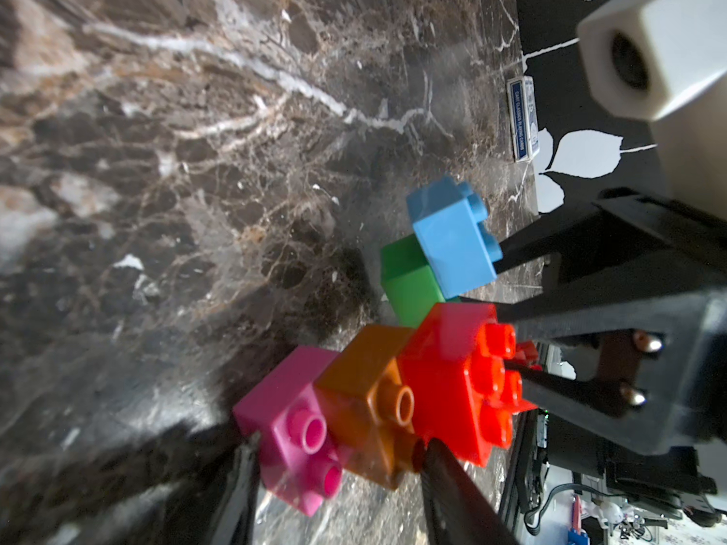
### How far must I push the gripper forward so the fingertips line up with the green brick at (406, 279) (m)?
0.045

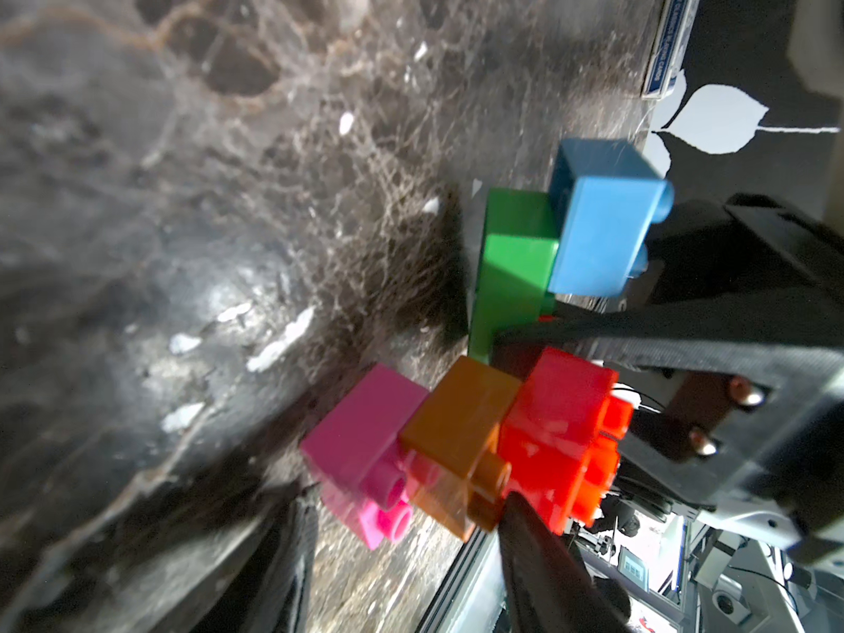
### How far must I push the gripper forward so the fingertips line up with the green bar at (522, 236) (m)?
0.033

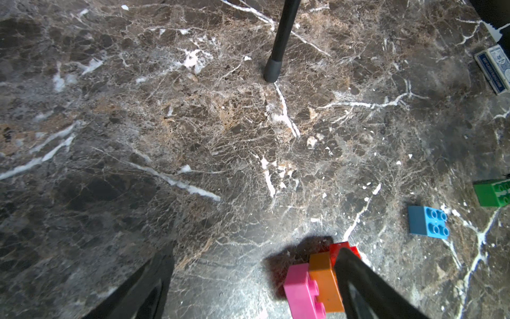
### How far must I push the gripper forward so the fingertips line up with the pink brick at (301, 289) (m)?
0.017

